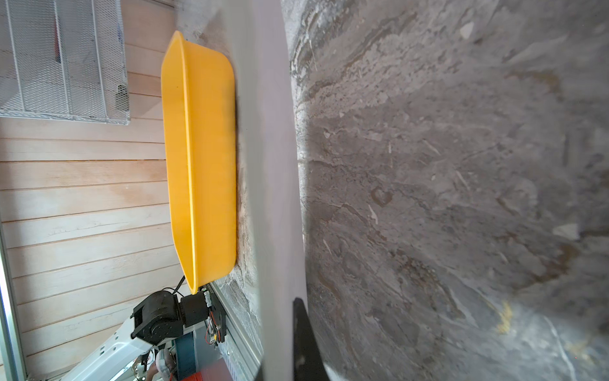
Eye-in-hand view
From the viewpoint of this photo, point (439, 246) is 12 cm away.
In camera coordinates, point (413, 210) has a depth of 13 cm.
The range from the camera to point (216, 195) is 30 cm.
